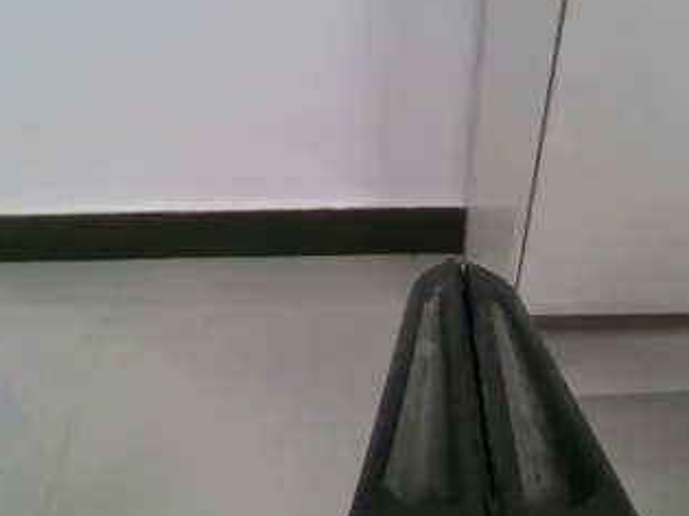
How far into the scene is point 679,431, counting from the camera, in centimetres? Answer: About 73.7 cm.
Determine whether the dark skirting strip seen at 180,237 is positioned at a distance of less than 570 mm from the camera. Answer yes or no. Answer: no
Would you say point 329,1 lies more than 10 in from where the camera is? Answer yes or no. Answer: yes
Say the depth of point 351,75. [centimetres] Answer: About 83.9 cm from the camera.
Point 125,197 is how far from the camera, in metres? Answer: 0.937 m, roughly.
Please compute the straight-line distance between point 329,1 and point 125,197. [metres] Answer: Best guess: 0.357 m.
